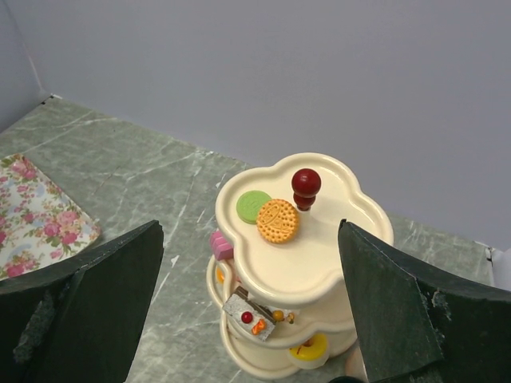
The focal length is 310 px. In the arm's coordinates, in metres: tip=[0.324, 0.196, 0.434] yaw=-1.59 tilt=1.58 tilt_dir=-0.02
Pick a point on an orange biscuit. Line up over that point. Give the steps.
Orange biscuit: pixel (277, 223)
Going straight down, the gripper lands at: (230, 380)
Error right in the picture ≈ 0.037 m
Error up in the picture ≈ 0.111 m
Picture right, in the arm's axes = (cos(yaw), sin(yaw)) = (cos(-1.59), sin(-1.59)) = (-0.019, -1.000)
Picture up, in the arm's axes = (-sin(yaw), cos(yaw)) = (1.000, -0.019)
Move = error right * picture right + error up * picture up = 0.037 * (-0.019, -1.000) + 0.111 * (1.000, -0.019) = (0.110, -0.039) m
Goal = tip + move = (0.324, 0.196) + (0.110, -0.039) = (0.434, 0.157) m
Distance to move = sqrt(0.110^2 + (-0.039)^2) = 0.117 m
Lined up already (within 0.02 m)? 0.117 >= 0.02, so no
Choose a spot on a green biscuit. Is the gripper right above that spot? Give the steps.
Green biscuit: pixel (252, 199)
Going straight down, the gripper lands at: (230, 380)
Error right in the picture ≈ 0.010 m
Error up in the picture ≈ 0.152 m
Picture right, in the arm's axes = (cos(yaw), sin(yaw)) = (cos(-1.59), sin(-1.59)) = (-0.019, -1.000)
Picture up, in the arm's axes = (-sin(yaw), cos(yaw)) = (1.000, -0.019)
Move = error right * picture right + error up * picture up = 0.010 * (-0.019, -1.000) + 0.152 * (1.000, -0.019) = (0.152, -0.013) m
Goal = tip + move = (0.324, 0.196) + (0.152, -0.013) = (0.476, 0.183) m
Distance to move = sqrt(0.152^2 + (-0.013)^2) = 0.153 m
Lined up (within 0.02 m)? 0.153 >= 0.02, so no
